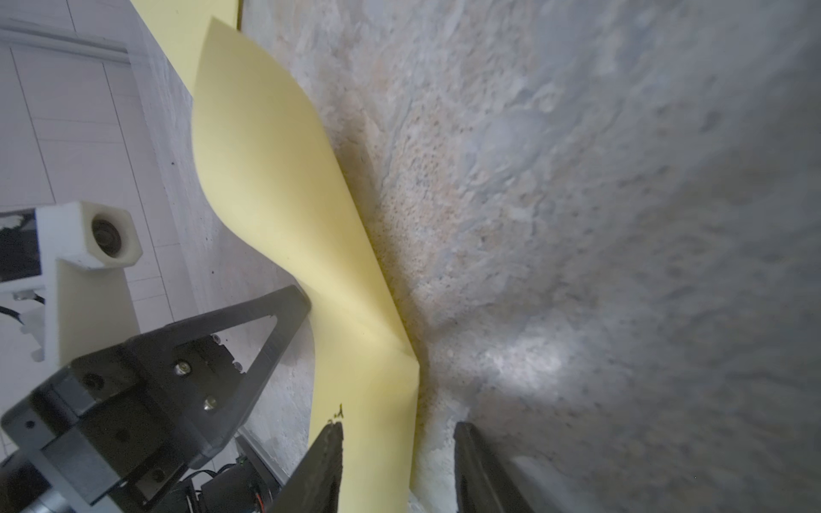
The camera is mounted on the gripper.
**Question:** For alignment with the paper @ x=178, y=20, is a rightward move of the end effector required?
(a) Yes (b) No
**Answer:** b

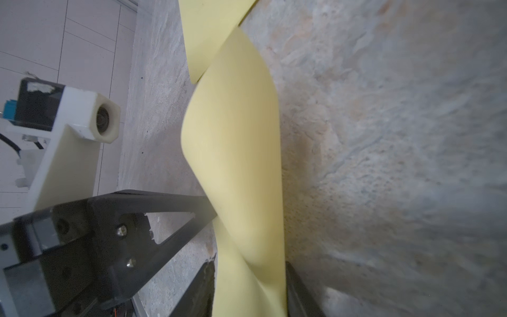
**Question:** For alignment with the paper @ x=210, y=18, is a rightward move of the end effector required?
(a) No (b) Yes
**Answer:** a

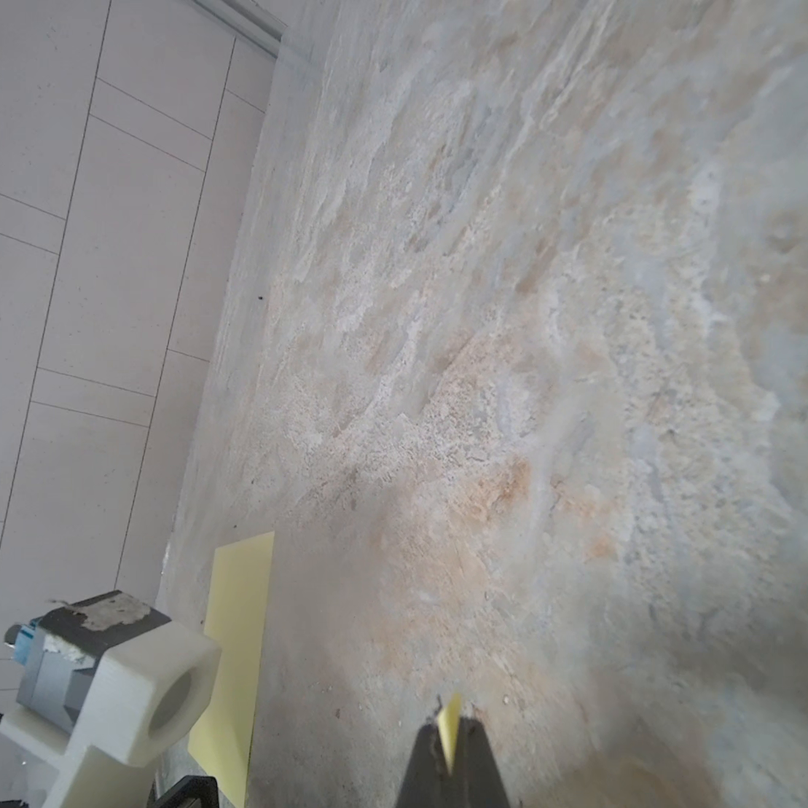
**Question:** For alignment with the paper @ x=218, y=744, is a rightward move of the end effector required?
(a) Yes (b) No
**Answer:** b

